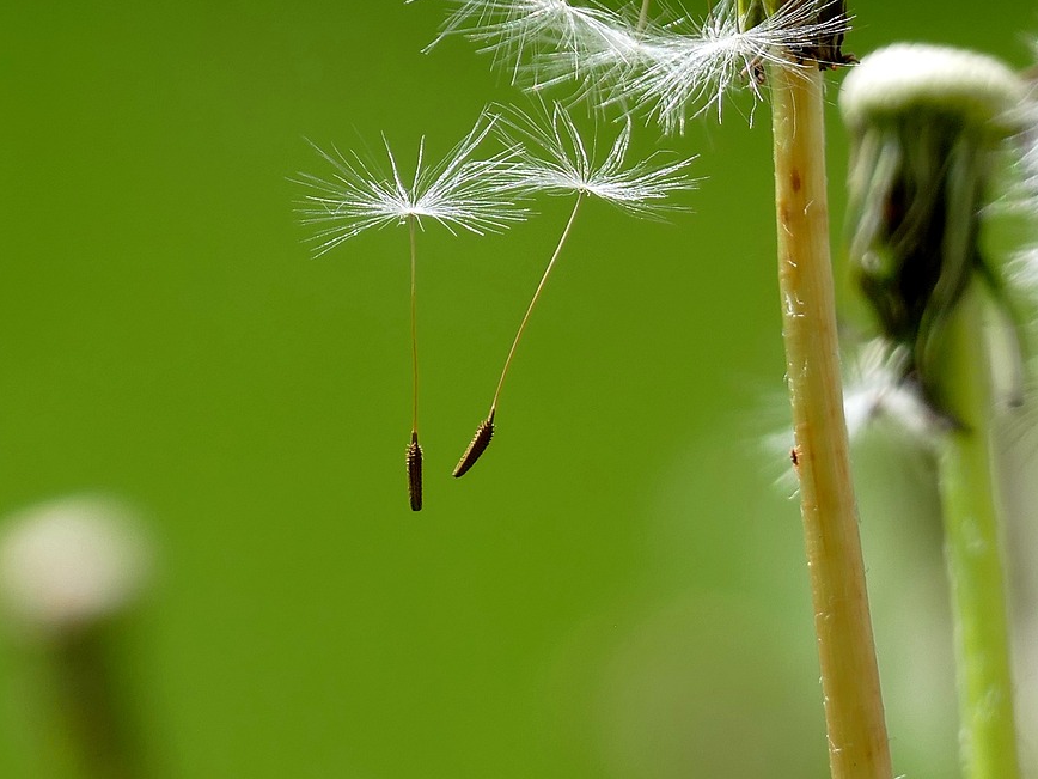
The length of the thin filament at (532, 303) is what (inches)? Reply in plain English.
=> close to 0.4 inches
